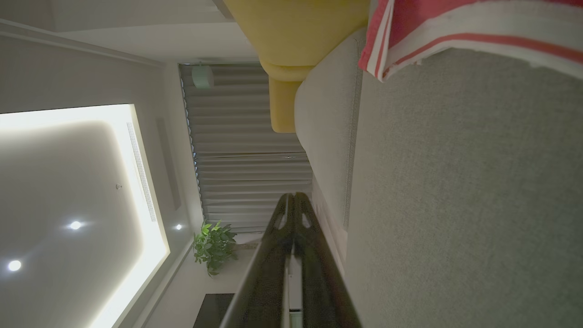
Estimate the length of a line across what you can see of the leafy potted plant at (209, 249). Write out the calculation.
Actual span ≈ 71.1 cm
Endpoints: (195, 261), (232, 232)
Apparent span = √((232 − 195)² + (261 − 232)²) = 47 px
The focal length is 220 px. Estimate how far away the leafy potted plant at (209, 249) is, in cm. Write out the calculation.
Depth = focal length × actual span / apparent span = 220 × 71.1 / 47 = 332.8 cm
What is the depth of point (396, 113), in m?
0.234
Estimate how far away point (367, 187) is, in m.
0.320
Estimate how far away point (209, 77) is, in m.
2.951
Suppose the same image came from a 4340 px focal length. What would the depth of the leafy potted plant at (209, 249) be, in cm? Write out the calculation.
Depth = focal length × actual span / apparent span = 4340 × 71.1 / 47 = 6565.4 cm
